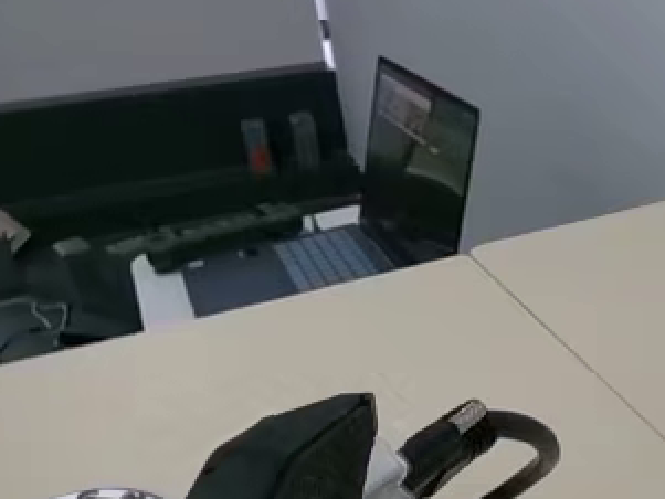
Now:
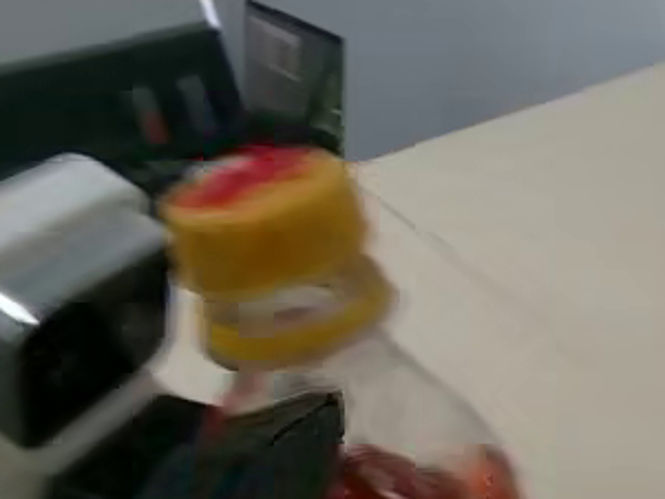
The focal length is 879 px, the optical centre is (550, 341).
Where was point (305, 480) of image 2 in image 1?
on the gripper
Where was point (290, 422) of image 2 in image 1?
on the gripper
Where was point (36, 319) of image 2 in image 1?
out of view
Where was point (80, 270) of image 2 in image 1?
out of view
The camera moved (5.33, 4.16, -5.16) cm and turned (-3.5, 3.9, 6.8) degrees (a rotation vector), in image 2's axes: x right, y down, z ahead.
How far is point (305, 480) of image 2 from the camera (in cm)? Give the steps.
In image 1: it moves with the camera, so can't triangulate
Depth ≈ 9.1 cm
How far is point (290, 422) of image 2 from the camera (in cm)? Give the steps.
In image 1: it moves with the camera, so can't triangulate
Depth ≈ 8.9 cm
